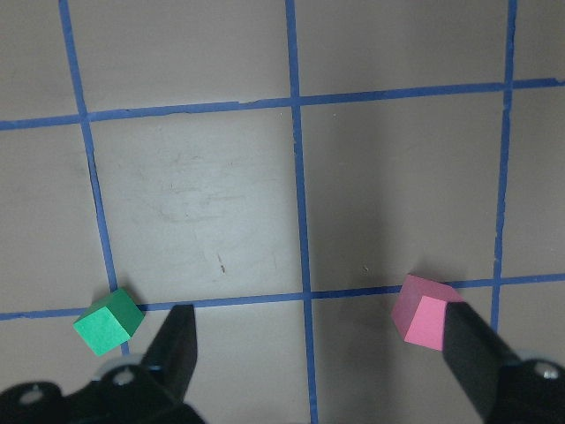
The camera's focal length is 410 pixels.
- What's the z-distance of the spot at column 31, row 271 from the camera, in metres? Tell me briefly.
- From the viewpoint of this photo, the spot at column 31, row 271 is 0.505 meters away.
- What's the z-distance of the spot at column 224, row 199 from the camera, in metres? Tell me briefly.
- From the viewpoint of this photo, the spot at column 224, row 199 is 0.486 meters away.
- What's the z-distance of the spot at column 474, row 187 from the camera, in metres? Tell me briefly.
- From the viewpoint of this photo, the spot at column 474, row 187 is 0.486 meters away.
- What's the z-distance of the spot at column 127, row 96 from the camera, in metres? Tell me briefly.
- From the viewpoint of this photo, the spot at column 127, row 96 is 0.457 meters away.
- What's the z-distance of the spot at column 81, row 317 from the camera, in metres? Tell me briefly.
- From the viewpoint of this photo, the spot at column 81, row 317 is 0.475 meters away.
